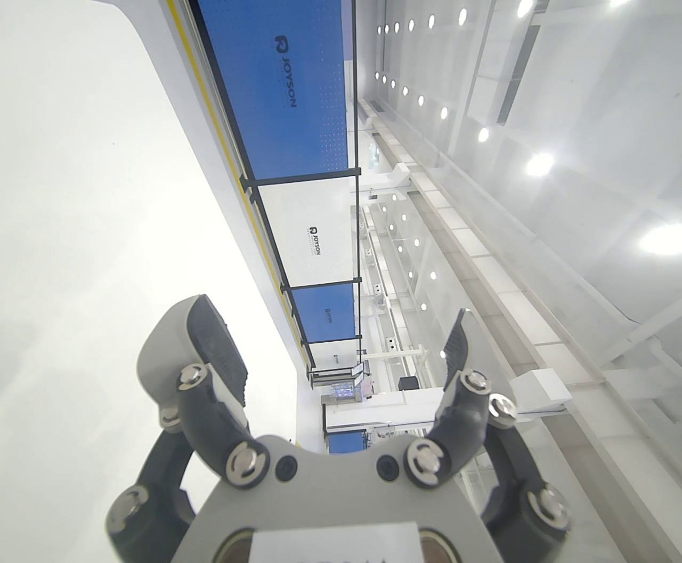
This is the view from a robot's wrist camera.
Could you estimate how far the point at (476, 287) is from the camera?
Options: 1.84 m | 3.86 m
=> 3.86 m
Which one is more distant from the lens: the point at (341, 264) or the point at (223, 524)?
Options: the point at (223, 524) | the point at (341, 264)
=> the point at (341, 264)
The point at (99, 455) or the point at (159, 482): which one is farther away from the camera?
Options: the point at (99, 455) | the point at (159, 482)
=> the point at (99, 455)
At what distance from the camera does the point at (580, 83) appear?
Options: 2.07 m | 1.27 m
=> 2.07 m
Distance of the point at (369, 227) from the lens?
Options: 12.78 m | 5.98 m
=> 5.98 m
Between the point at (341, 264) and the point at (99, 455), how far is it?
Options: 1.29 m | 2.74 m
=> 2.74 m
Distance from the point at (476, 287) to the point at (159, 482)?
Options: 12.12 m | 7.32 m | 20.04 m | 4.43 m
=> 4.43 m
